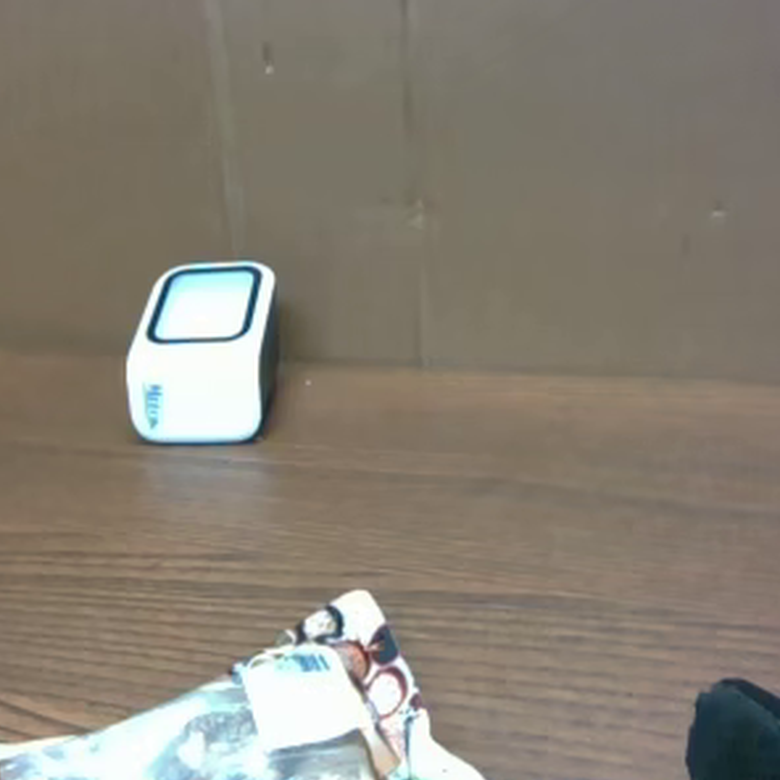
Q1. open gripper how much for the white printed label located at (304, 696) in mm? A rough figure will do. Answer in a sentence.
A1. I'd estimate 36 mm.

